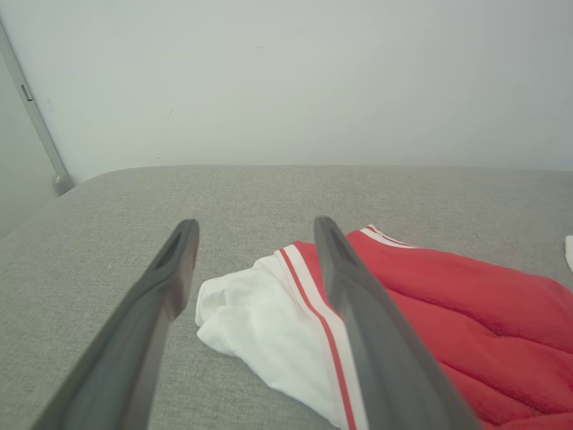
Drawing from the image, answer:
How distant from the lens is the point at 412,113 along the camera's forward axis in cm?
58.8

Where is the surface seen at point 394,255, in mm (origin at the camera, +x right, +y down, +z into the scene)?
(91, 34, 251)

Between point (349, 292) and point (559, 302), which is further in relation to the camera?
point (559, 302)

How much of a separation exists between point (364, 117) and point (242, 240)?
43.2 centimetres

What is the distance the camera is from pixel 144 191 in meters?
0.401

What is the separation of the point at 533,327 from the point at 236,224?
0.256 meters

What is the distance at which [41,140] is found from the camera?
2.171 ft

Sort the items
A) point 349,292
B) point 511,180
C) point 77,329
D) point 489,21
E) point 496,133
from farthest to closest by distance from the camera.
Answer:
point 496,133
point 489,21
point 511,180
point 77,329
point 349,292

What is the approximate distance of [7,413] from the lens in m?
0.169

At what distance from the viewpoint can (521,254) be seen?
0.891ft

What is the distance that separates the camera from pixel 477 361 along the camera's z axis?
17.1 cm

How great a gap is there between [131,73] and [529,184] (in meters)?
0.730

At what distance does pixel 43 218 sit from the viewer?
0.360 meters

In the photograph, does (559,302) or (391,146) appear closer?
(559,302)

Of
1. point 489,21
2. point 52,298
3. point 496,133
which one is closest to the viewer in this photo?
point 52,298

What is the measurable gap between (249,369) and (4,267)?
0.291 m

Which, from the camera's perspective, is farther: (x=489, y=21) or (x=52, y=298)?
(x=489, y=21)

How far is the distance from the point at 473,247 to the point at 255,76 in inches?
19.17

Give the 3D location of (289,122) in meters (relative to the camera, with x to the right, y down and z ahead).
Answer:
(0.006, -0.199, 0.618)

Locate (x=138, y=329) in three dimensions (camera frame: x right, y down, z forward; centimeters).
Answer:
(-3.4, 2.6, 6.4)

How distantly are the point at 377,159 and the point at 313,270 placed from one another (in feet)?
1.561

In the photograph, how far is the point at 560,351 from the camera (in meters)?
0.170

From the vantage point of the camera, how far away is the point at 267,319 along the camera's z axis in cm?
19.8
